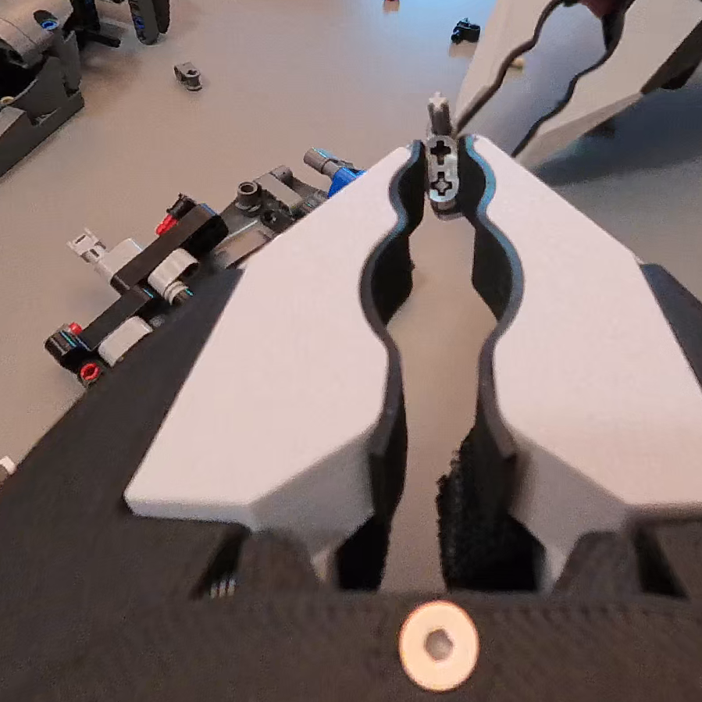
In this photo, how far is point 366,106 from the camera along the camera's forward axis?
296 mm

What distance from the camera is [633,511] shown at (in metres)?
0.064

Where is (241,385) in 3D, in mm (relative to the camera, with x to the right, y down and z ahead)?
(-12, 3, 81)

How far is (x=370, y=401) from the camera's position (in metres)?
0.077

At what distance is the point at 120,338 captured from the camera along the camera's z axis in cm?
20.6

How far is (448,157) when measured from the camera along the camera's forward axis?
138 mm

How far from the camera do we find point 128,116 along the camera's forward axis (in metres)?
0.281

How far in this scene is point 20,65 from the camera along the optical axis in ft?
0.806

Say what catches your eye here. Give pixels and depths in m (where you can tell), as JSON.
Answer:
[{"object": "short grey stub", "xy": [438, 109], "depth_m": 0.133}, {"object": "small grey connector", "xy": [442, 181]}]

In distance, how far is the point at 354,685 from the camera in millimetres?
54

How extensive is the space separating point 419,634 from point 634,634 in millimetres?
17

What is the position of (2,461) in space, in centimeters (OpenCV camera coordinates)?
(-9.4, 2.6, 20.3)
